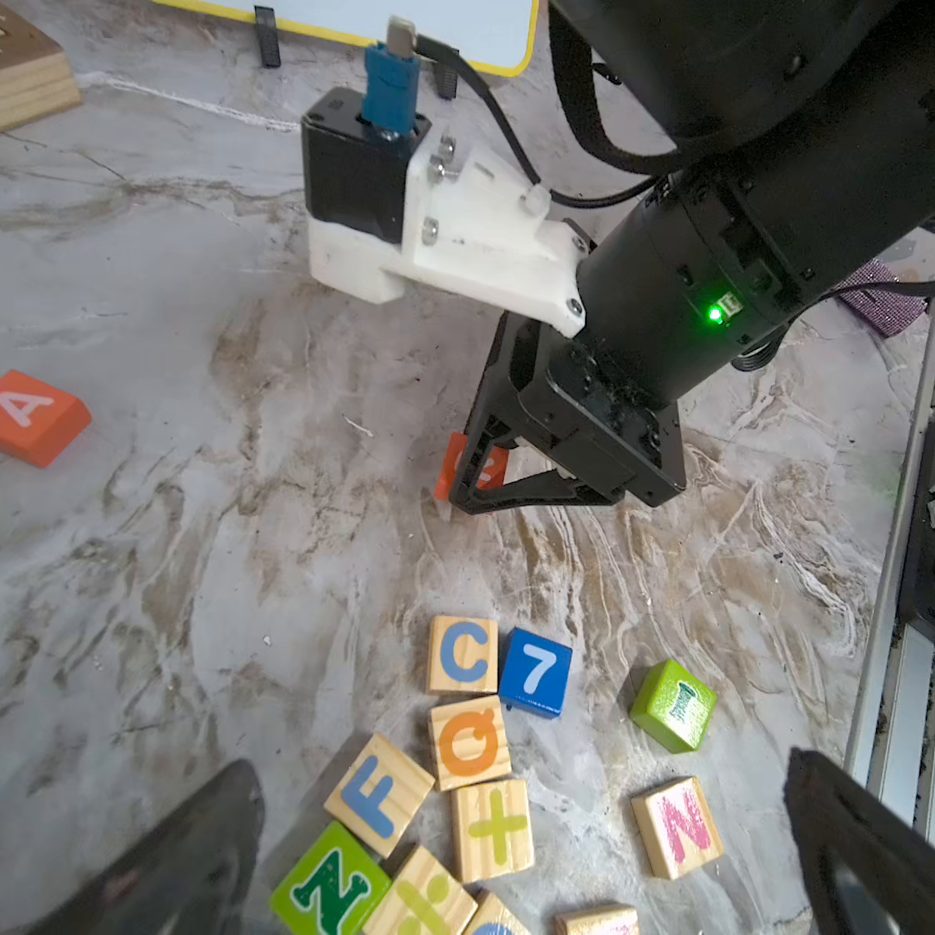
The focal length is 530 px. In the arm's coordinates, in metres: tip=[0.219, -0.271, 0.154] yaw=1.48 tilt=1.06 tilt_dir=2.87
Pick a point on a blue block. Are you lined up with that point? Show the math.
Blue block: at (535, 667)
Spot straight below the gripper: (425, 815)
Error right in the image ≈ 0.042 m
Error up in the image ≈ 0.054 m
Image right, in the arm's axes = (cos(yaw), sin(yaw)) = (cos(1.48), sin(1.48)) = (0.091, 0.996)
Image up, in the arm's axes = (-sin(yaw), cos(yaw)) = (-0.996, 0.091)
Move = error right × image right + error up × image up = 0.042 × (0.091, 0.996) + 0.054 × (-0.996, 0.091) = (-0.050, 0.047) m
New position = tip + move = (0.219, -0.271) + (-0.050, 0.047) = (0.169, -0.224) m
Distance to move = √((-0.050)² + 0.047²) = 0.069 m
Lined up (within 0.02 m)? 0.069 ≥ 0.02, so no
